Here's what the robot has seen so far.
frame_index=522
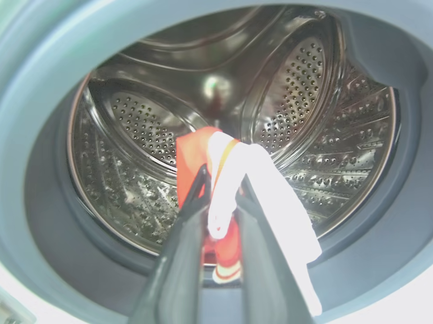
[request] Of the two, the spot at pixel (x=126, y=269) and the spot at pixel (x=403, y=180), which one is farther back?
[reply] the spot at pixel (x=126, y=269)
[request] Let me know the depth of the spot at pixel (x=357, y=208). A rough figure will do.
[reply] around 256 millimeters
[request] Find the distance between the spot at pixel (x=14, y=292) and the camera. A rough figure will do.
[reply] around 182 millimeters
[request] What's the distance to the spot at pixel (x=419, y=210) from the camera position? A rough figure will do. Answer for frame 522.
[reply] around 181 millimeters
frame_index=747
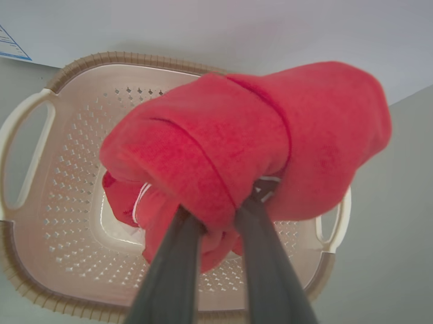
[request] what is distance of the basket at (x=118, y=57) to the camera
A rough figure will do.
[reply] around 233 millimeters
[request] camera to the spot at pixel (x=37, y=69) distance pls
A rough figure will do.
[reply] around 348 millimeters
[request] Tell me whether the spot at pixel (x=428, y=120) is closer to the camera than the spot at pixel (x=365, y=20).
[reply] no
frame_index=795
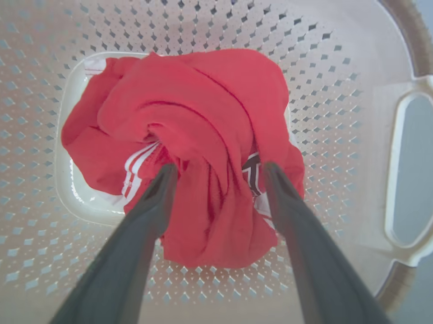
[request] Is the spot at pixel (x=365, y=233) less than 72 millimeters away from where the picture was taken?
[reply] no
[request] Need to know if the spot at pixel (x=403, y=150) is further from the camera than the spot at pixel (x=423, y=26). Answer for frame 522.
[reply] yes
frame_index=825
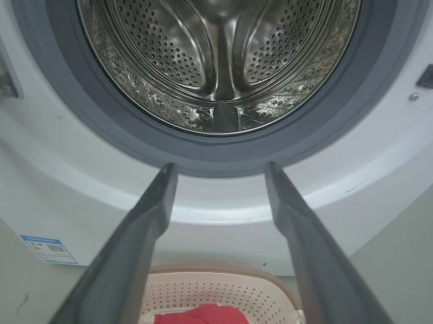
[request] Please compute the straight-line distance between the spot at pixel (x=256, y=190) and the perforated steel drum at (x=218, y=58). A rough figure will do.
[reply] around 389 millimeters
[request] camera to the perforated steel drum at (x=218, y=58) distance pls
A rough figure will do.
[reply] around 556 millimeters
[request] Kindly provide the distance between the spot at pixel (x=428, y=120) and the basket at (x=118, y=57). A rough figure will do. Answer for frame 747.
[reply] around 675 millimeters
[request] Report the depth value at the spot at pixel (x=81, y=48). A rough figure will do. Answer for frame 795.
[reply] around 213 millimeters
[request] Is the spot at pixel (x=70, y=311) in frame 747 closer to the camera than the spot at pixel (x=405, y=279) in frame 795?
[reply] no
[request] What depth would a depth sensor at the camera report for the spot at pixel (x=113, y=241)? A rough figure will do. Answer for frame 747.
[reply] around 312 millimeters
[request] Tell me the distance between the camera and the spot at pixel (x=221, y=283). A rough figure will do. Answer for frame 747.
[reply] around 253 millimeters
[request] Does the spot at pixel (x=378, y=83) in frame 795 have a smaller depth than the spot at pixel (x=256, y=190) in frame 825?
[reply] yes
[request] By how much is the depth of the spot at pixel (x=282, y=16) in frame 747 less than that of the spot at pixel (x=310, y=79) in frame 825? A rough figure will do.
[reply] 301 millimeters
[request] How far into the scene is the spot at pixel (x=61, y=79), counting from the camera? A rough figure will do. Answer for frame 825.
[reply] around 211 millimeters
